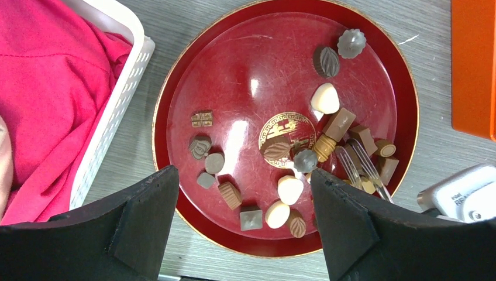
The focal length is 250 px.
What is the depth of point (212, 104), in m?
0.281
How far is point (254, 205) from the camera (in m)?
0.324
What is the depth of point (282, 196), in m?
0.304
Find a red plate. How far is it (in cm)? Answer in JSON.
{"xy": [243, 75], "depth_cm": 27.6}
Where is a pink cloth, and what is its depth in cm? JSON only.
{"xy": [62, 61], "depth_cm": 19.1}
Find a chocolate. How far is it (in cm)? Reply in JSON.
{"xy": [341, 119], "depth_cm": 28.8}
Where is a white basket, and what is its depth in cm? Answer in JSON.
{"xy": [109, 14], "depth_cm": 17.5}
